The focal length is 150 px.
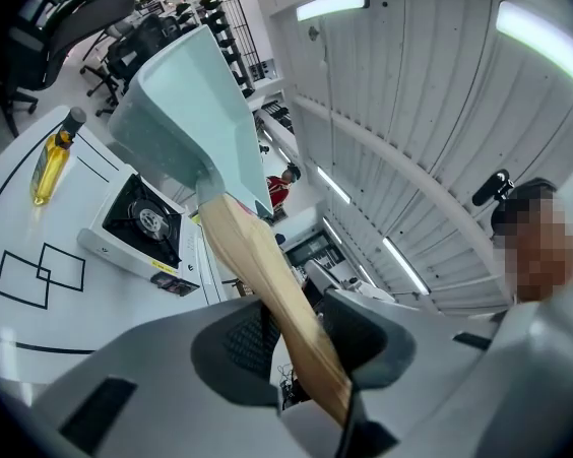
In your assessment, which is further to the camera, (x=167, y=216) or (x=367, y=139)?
(x=367, y=139)

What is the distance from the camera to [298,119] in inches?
136.84

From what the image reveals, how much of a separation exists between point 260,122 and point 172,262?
6884 millimetres

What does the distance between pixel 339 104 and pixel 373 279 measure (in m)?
4.693

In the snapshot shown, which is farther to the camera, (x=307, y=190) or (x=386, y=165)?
(x=307, y=190)

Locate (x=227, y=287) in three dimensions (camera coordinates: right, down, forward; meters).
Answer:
(-0.839, 0.831, 2.048)

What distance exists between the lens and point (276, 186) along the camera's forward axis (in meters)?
2.048

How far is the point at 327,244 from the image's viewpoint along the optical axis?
4.978 metres

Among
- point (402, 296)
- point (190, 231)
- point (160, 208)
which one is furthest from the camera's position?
point (402, 296)

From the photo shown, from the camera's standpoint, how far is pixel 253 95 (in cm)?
256.8

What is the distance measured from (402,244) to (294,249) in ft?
11.462

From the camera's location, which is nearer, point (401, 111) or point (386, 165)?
point (401, 111)

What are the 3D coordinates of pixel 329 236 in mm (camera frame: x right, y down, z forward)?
(1466, 252, 5075)

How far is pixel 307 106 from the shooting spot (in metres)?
2.594

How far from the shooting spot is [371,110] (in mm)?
1536

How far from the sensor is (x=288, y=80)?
255.9 centimetres

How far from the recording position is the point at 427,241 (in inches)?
72.53

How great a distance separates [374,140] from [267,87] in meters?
2.595

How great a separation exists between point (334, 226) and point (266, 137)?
4.240m

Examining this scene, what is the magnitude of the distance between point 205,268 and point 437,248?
280.3cm

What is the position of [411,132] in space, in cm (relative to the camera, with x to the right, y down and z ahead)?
(141.3, -109.0, 121.4)

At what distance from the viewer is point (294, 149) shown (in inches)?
173.51

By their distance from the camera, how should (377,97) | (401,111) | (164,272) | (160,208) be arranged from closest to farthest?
(164,272)
(160,208)
(401,111)
(377,97)
